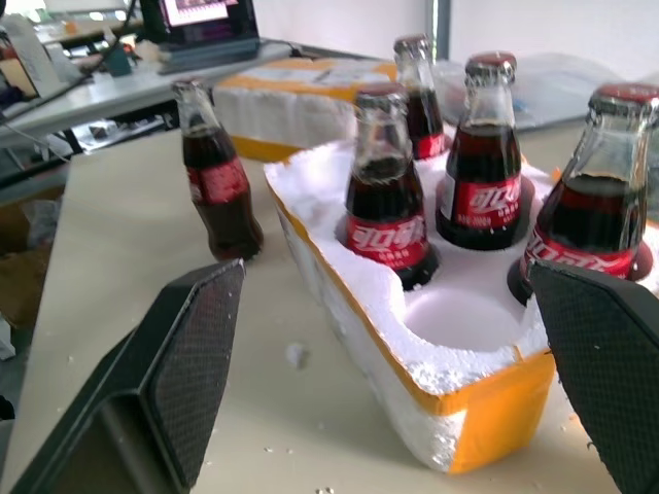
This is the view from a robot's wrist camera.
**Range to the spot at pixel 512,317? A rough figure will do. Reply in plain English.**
23 centimetres.

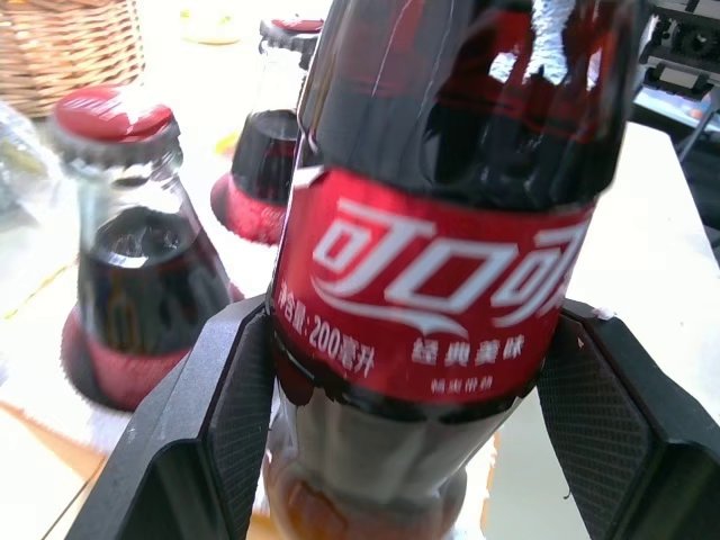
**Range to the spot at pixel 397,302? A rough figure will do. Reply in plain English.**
6 centimetres.

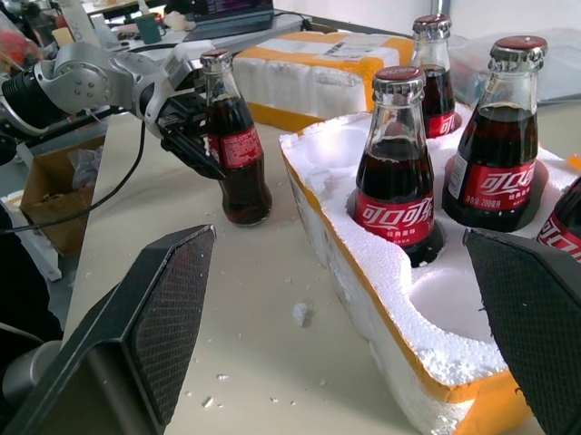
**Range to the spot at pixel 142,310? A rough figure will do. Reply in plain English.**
6 centimetres.

